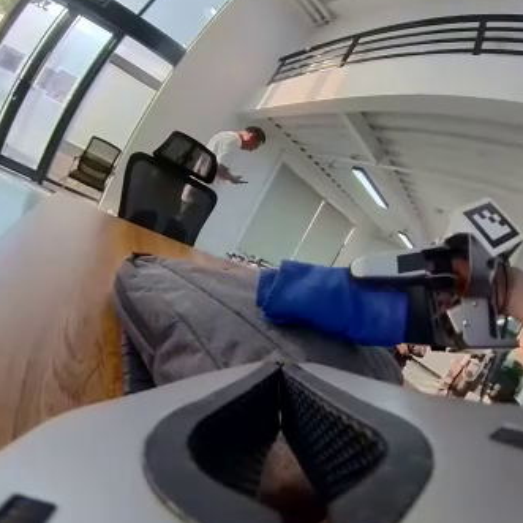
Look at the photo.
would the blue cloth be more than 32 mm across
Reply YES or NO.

YES

